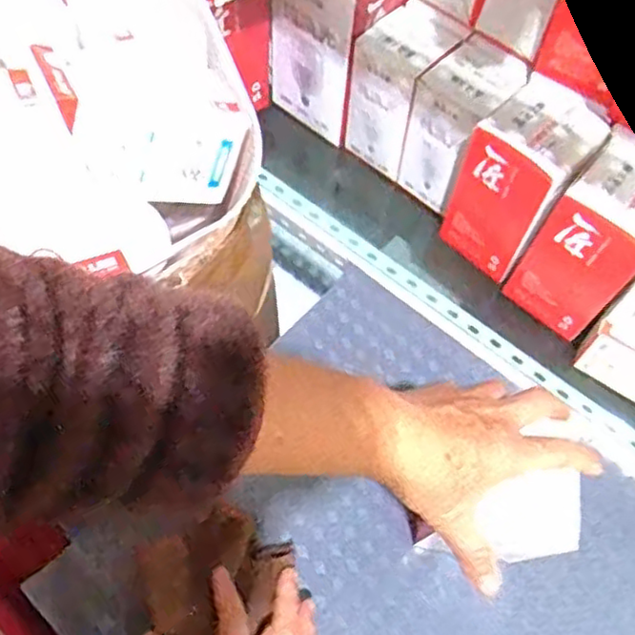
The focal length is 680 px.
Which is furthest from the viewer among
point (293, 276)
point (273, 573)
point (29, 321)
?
point (293, 276)

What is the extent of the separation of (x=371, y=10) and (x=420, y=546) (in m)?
0.477

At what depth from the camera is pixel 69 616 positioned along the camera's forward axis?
0.509 metres

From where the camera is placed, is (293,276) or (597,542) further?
(293,276)

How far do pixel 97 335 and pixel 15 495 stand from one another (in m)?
0.066

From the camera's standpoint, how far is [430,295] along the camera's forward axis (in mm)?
662

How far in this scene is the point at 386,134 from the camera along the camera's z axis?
678mm

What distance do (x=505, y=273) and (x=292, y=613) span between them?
353 mm

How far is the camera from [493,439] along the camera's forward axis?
1.272ft

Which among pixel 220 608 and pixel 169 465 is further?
pixel 220 608

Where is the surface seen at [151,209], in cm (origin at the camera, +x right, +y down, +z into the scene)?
(-11.8, -7.7, 47.9)

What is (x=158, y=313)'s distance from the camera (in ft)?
0.926

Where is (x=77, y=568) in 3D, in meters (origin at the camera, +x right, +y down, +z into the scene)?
(-0.187, 0.196, 0.527)

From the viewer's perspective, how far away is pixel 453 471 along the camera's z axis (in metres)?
0.372

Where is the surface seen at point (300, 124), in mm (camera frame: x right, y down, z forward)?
(-19, -215, 752)

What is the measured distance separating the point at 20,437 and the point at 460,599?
416 millimetres

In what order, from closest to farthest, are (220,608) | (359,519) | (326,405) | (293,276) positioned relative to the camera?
1. (326,405)
2. (220,608)
3. (359,519)
4. (293,276)

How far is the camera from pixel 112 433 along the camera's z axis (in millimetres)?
264

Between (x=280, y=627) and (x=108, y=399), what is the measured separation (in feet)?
0.895

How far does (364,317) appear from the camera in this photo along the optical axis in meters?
0.653

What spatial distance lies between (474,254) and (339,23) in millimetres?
247

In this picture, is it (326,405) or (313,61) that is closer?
(326,405)

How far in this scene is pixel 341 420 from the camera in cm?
33.6
